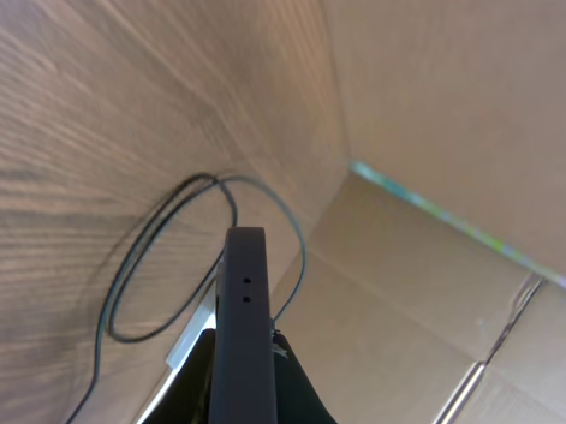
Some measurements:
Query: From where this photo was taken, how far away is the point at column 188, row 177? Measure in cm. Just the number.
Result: 34.5
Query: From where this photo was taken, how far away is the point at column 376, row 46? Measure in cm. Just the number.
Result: 41.7
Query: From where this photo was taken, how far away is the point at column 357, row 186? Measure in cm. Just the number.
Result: 93.0
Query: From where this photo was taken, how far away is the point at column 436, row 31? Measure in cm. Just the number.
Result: 34.8
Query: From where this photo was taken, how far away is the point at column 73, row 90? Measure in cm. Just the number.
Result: 20.2
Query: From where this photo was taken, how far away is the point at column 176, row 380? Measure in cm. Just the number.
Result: 6.7
